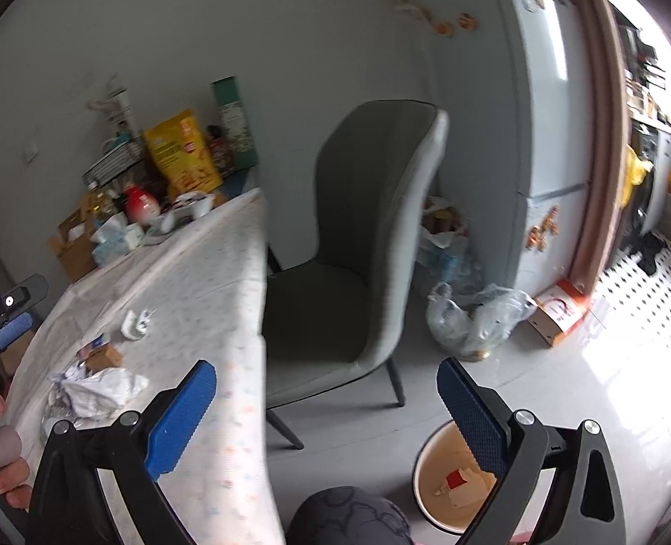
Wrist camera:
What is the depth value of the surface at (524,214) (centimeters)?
70.6
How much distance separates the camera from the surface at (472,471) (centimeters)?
48.6
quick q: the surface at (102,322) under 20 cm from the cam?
No.
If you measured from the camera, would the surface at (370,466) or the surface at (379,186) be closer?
surface at (379,186)
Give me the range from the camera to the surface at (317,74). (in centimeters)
83.1
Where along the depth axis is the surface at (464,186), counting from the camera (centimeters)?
97.6
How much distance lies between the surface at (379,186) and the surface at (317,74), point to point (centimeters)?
62.0
